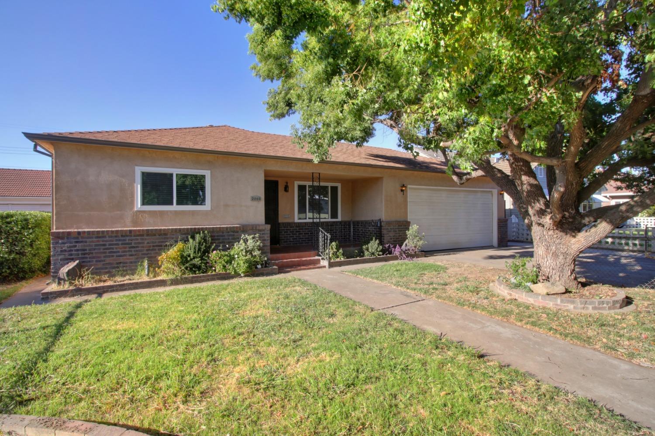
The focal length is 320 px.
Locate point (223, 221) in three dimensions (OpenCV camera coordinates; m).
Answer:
(-2.92, 0.10, 9.10)

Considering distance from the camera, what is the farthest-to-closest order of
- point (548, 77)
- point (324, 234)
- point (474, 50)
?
point (324, 234) > point (548, 77) > point (474, 50)

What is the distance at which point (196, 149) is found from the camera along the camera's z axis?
845 centimetres

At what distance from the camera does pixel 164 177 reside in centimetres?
845

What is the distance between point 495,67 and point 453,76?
72 cm

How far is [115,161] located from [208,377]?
6.72 meters

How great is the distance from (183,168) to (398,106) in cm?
575

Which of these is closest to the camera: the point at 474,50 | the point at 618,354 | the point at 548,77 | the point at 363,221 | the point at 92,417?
the point at 92,417

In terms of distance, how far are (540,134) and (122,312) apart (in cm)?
742

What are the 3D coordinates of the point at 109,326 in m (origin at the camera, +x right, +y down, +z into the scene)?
(-3.21, 1.60, 4.77)

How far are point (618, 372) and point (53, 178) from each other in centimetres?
1034

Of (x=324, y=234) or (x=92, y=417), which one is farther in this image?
(x=324, y=234)

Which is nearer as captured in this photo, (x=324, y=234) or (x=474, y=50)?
(x=474, y=50)

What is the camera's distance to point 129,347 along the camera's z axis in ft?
13.1

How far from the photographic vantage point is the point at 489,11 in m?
4.72

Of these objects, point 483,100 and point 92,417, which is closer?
point 92,417

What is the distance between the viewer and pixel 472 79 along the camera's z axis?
541 centimetres

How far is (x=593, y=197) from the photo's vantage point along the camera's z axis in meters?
27.5

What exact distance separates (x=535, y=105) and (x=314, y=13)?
422 centimetres

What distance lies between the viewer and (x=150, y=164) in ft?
27.1

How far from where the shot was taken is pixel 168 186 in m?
8.49

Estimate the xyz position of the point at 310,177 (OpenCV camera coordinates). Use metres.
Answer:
(-0.65, -1.53, 12.23)

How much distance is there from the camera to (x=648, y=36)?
5.41 metres
